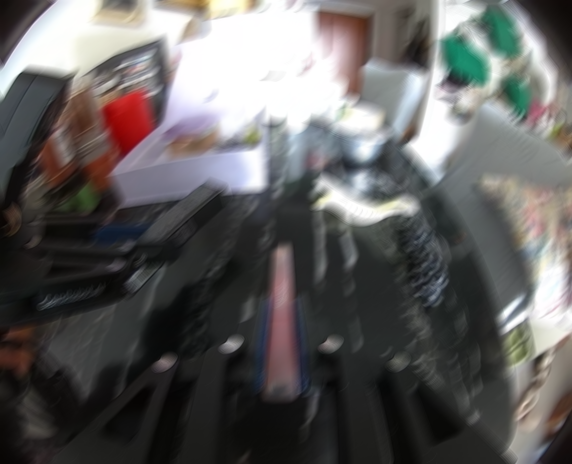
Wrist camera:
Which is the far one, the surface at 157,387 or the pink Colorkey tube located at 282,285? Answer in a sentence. The pink Colorkey tube located at 282,285 is the more distant one.
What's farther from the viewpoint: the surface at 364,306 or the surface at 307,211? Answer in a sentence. The surface at 307,211 sits farther back.
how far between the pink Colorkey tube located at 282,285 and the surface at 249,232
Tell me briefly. About 11.3cm apart.
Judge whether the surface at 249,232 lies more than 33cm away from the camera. No.
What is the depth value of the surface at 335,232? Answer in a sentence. That's 22.3cm.
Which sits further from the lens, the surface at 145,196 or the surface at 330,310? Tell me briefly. the surface at 145,196
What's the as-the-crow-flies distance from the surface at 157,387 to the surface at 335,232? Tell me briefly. About 20.5cm apart.
